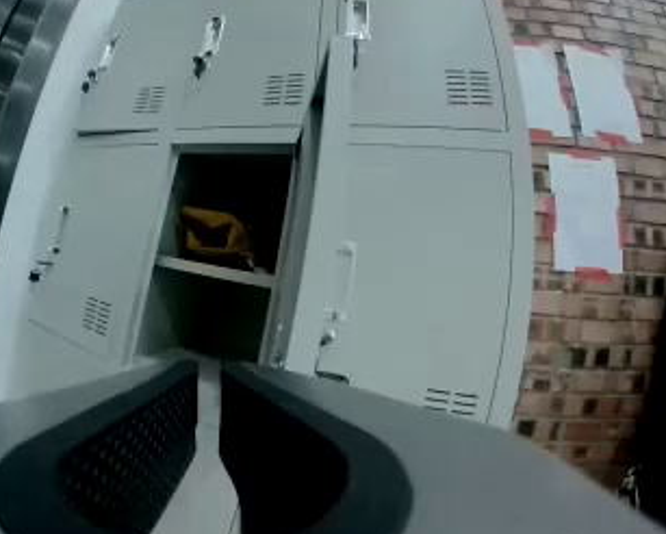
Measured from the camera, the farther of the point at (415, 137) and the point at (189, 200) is the point at (189, 200).
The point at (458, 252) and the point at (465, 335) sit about 0.102 m from each other.
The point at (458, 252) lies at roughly 0.440 m from the camera.
